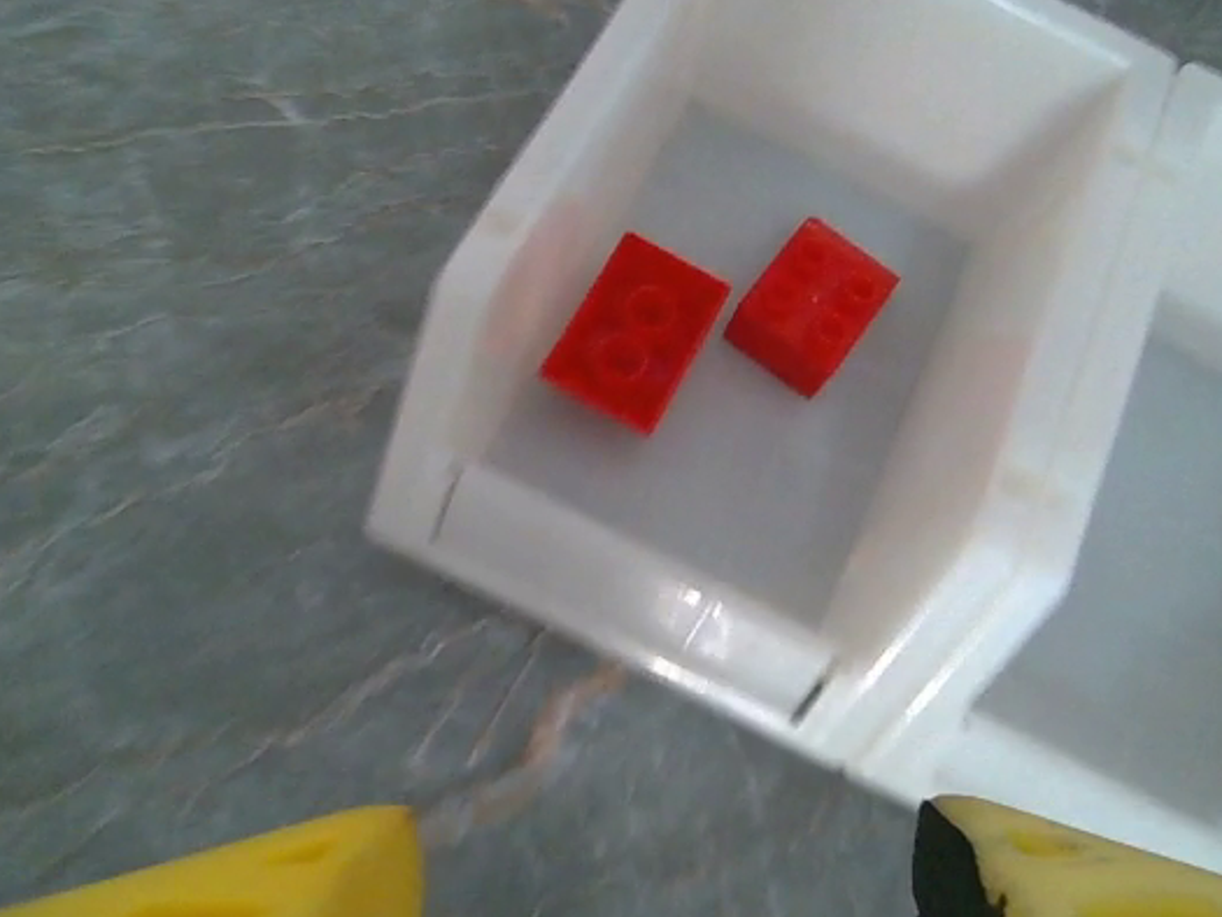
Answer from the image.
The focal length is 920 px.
Which one's further back, the red lego at (641,327) or the white three-compartment tray at (1064,564)?
The red lego
Would you mind estimating how wide the red lego at (641,327) is?
About 1.2 inches
